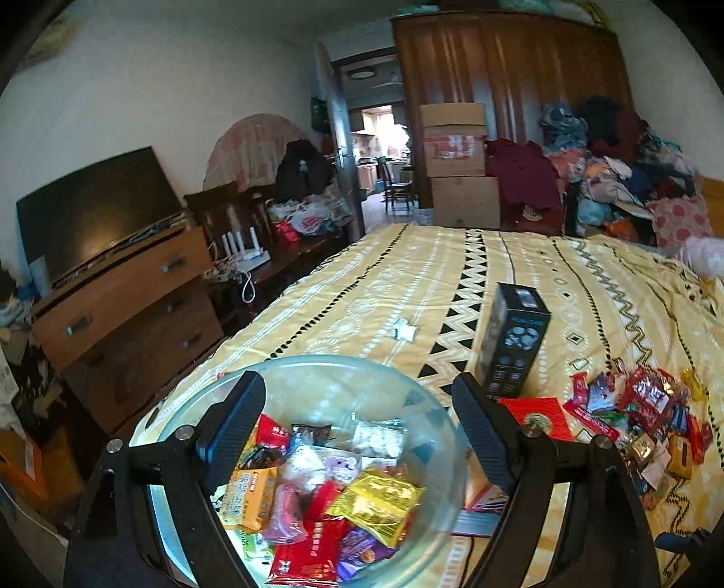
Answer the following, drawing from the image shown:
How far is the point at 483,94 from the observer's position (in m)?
1.471

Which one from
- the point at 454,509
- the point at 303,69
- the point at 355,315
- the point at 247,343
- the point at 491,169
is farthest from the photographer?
the point at 303,69

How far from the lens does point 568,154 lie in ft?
3.820

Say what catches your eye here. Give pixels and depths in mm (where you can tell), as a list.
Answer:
- clear glass bowl [421,407]
- TV [98,215]
- yellow patterned tablecloth [407,280]: 849 mm

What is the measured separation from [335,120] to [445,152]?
100.1 centimetres

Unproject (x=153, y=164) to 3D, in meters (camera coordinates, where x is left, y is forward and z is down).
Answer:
(1.089, 1.022, -0.718)

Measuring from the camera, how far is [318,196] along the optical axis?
2.007m

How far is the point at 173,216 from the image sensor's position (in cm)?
107.8

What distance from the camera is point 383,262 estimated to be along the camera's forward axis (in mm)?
992

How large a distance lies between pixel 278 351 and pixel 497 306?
462 mm

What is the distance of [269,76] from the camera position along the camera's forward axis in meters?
1.703

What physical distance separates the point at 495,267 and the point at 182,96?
1971 millimetres

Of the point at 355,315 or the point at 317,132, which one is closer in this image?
the point at 355,315

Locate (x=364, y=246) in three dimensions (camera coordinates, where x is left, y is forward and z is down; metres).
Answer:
(-0.016, 1.168, -0.234)

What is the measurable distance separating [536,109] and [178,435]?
7.654 ft

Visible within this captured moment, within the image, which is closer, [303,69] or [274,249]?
[274,249]

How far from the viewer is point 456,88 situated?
1.523 meters

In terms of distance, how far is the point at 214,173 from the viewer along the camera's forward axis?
1.474 metres
